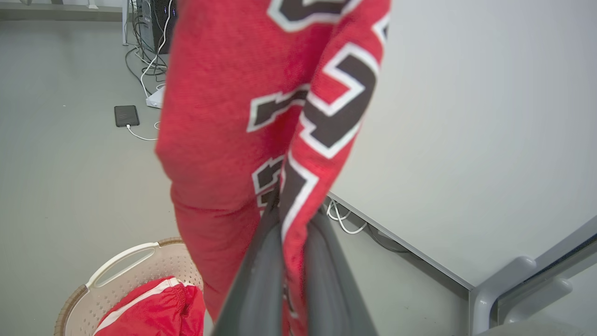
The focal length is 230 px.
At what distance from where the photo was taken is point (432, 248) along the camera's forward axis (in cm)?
62.7

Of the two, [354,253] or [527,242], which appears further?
[354,253]

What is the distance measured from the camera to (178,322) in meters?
0.386

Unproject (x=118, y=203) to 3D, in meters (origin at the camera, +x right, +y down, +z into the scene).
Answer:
(-0.500, 0.105, 0.626)

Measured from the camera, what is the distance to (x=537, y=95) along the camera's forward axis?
1.275ft

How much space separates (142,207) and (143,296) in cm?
30.4

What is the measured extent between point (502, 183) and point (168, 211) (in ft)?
2.733

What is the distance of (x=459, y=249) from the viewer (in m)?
0.584

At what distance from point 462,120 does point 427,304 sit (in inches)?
19.71

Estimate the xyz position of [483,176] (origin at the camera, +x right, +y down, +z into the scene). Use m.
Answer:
(0.412, 0.023, 0.490)

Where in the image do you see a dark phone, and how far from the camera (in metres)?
(126, 115), 0.950 metres

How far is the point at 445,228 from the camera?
0.583 m

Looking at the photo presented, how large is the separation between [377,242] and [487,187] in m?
0.358

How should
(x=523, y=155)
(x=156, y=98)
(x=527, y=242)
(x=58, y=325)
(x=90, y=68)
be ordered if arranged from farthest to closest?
(x=90, y=68) → (x=156, y=98) → (x=527, y=242) → (x=523, y=155) → (x=58, y=325)

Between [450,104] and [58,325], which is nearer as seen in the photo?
[58,325]

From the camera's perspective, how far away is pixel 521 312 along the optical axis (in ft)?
1.737

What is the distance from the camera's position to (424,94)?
0.499 meters

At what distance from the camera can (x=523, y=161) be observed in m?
0.438
